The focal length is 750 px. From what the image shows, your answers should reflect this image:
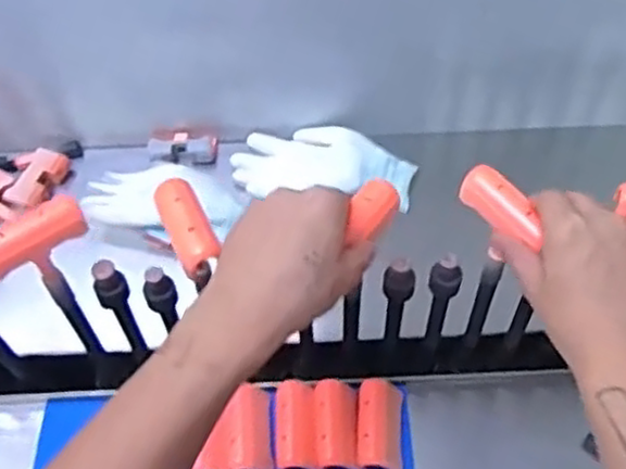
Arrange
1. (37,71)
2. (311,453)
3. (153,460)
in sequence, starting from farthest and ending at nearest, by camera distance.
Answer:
(37,71)
(311,453)
(153,460)

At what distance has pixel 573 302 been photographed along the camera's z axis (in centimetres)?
43.9

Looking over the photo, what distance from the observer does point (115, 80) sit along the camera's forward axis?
0.863 m

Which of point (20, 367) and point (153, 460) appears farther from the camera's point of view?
point (20, 367)

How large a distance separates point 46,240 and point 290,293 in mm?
210

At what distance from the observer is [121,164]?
87.3 centimetres

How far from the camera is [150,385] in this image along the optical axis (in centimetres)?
39.9

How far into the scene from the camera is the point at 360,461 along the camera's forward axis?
0.660m

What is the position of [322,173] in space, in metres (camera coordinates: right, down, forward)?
(0.011, -0.070, 0.828)

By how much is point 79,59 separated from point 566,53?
1.761 ft

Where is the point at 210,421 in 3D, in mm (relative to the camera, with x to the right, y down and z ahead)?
(-54, 98, 405)

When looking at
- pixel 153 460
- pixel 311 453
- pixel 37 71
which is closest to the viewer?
pixel 153 460

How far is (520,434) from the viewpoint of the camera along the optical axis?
2.684ft

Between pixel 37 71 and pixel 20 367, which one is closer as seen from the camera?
pixel 20 367

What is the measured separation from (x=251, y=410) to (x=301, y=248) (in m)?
0.292

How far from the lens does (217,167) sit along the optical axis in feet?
2.924

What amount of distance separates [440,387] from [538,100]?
0.350 metres

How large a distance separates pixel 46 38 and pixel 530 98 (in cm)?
54.6

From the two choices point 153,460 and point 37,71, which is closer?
point 153,460

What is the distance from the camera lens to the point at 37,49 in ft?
2.656

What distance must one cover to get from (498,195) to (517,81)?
1.134 feet

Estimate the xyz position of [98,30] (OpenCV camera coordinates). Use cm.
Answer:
(-23.6, -22.6, 82.2)

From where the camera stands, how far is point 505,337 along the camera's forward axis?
2.352 ft
